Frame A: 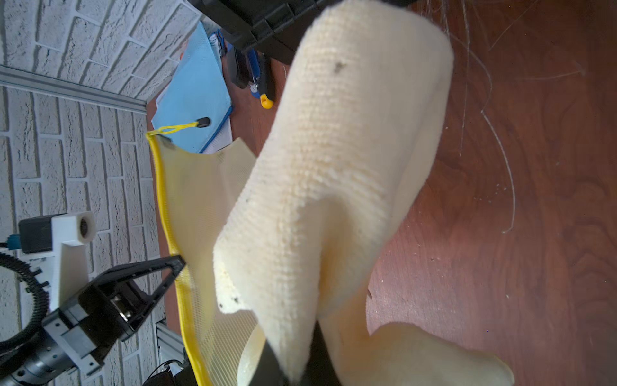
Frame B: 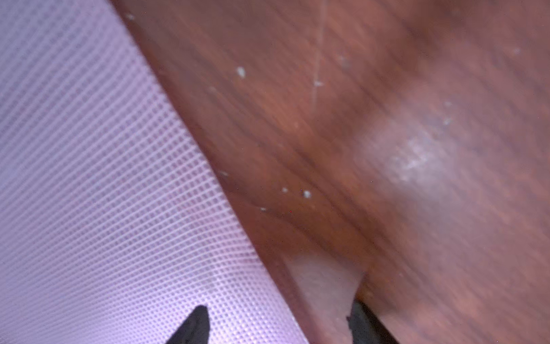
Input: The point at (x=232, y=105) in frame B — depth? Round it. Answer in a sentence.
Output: It's roughly 7 centimetres from the lens.
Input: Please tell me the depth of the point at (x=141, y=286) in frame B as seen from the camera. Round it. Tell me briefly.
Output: 11 centimetres, roughly.
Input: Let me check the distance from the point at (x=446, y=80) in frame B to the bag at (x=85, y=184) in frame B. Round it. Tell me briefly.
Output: About 13 centimetres apart.
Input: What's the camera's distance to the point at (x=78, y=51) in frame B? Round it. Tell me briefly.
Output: Estimated at 8 centimetres.
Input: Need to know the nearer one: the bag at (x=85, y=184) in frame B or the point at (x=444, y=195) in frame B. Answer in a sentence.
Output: The point at (x=444, y=195) in frame B is in front.
